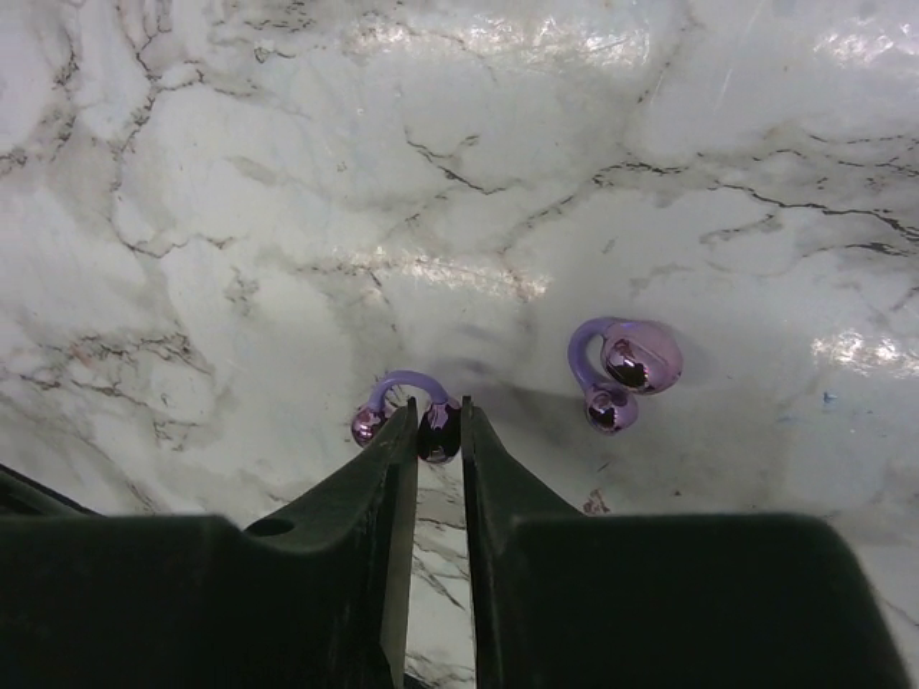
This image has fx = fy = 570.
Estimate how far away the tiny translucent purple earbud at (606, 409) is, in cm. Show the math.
Physical size ≈ 1.2 cm
Endpoints: (585, 409), (636, 409)
Apparent size = 636 - 585 = 51 px
Depth = focal length × physical size / apparent size = 570 × 1.2 / 51 = 13.4 cm
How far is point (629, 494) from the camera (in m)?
0.152
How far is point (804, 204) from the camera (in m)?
0.113
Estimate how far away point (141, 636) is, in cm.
3.0
